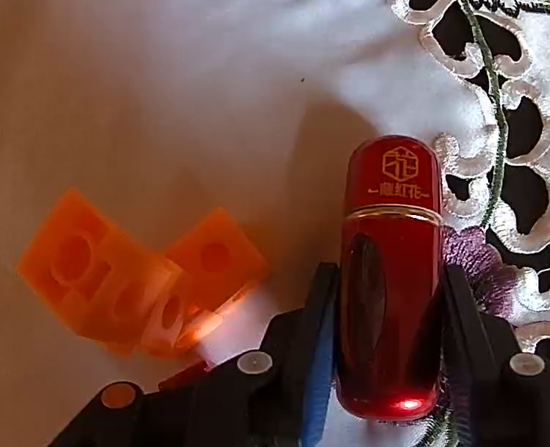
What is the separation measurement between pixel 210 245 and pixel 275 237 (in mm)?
24

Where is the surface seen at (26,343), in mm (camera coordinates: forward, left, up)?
(131, 84, -41)

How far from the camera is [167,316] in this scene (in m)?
0.100

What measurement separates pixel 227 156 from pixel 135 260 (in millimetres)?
68

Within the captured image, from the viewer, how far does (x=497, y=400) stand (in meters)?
0.072

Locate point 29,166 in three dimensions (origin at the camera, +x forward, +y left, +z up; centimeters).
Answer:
(14.8, 9.1, 1.6)

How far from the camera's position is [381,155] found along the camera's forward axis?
11.2 cm

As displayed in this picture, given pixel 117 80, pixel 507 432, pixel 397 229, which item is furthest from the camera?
pixel 117 80

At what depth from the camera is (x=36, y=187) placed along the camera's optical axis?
0.476ft

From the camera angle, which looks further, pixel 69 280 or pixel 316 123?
pixel 316 123

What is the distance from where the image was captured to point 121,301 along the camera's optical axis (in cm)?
8.0

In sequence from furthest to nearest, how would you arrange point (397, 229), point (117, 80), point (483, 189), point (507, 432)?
1. point (117, 80)
2. point (483, 189)
3. point (397, 229)
4. point (507, 432)

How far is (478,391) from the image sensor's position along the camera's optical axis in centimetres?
7.4

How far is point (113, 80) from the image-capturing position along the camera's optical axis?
0.153 m

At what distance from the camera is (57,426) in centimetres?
12.3

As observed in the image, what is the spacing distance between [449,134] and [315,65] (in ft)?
0.166

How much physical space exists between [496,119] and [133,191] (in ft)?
0.396

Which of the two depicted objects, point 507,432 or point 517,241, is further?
point 517,241

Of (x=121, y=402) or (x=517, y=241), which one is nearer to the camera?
(x=121, y=402)

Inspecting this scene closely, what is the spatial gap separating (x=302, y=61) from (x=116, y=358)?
11.3 centimetres

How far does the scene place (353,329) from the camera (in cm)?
10.4

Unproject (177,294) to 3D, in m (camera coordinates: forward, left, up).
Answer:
(0.103, 0.023, -0.016)

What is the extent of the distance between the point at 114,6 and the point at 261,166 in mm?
97
